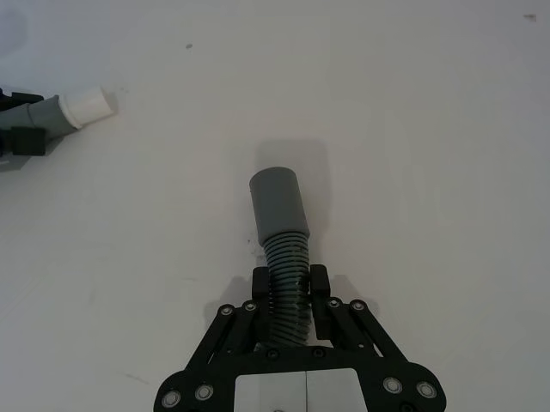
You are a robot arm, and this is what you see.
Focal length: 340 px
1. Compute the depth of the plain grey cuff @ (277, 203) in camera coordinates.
17.2 centimeters
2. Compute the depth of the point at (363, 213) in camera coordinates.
19.0 centimeters
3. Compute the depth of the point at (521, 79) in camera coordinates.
21.8 centimeters
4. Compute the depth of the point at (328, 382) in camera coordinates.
9.7 centimeters
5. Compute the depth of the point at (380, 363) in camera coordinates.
10.2 centimeters
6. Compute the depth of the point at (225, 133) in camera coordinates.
22.2 centimeters
